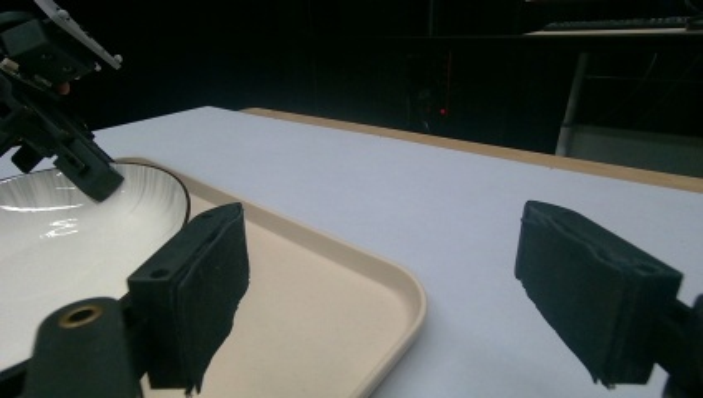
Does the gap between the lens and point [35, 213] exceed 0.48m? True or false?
false
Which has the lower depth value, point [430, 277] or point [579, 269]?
point [579, 269]
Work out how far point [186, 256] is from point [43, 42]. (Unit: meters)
0.269m
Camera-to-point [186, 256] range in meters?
0.063m
